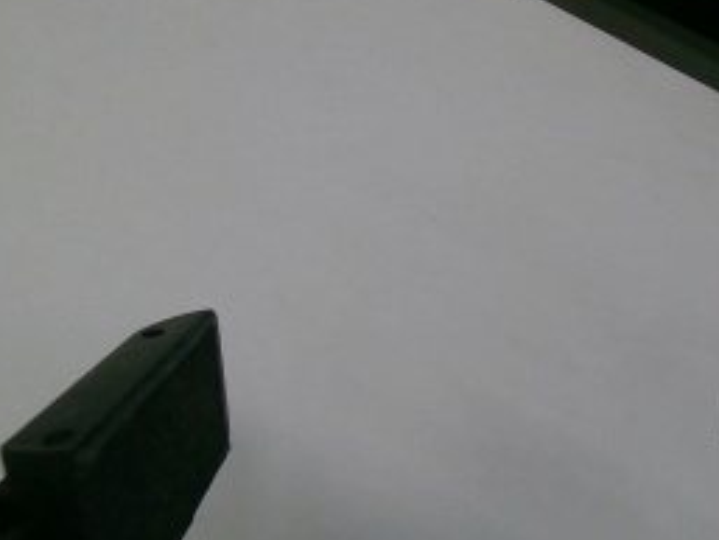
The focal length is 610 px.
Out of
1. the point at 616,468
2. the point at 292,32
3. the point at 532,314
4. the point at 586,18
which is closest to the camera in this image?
the point at 616,468

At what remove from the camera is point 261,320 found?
0.172 meters

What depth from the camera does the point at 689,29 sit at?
1.646 meters

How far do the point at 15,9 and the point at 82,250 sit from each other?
0.125 metres

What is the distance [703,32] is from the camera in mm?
1658

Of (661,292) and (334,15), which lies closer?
(661,292)

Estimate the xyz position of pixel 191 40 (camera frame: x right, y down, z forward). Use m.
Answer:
(-0.068, -0.094, 0.261)

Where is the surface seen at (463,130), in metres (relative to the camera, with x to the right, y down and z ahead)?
(0.047, -0.063, 0.274)

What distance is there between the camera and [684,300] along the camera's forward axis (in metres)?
0.229

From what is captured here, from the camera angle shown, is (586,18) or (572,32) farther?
(586,18)

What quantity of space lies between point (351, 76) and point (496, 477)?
191mm

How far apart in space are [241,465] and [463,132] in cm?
18.4

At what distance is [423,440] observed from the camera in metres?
0.158

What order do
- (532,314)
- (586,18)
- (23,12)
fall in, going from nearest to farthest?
(532,314) < (23,12) < (586,18)

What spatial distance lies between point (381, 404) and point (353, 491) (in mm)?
26

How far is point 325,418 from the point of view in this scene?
0.510 feet

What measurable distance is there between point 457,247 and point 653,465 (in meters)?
0.096

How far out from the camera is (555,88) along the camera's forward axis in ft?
1.105

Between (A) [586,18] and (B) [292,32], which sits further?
(A) [586,18]

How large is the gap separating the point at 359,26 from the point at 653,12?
167.5 cm

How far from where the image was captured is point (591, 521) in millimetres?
153

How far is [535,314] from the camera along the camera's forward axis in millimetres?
202

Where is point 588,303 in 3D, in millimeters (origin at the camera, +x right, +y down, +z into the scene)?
(84, 12, 214)
